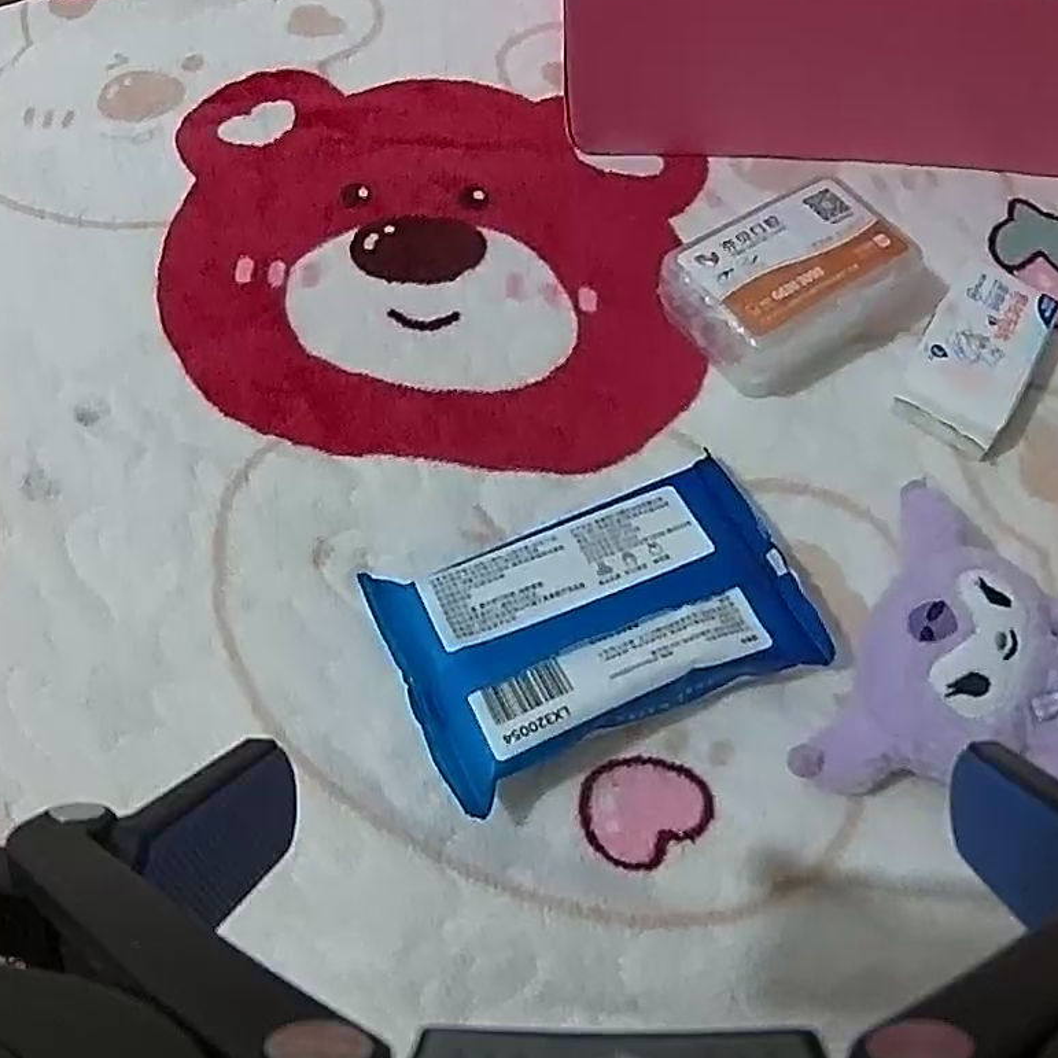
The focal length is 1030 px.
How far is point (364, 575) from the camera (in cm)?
30.8
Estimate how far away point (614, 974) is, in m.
0.26
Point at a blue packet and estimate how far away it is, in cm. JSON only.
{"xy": [659, 597], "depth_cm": 30.5}
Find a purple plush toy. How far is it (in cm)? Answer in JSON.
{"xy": [964, 652], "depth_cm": 28.2}
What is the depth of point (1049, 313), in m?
0.37
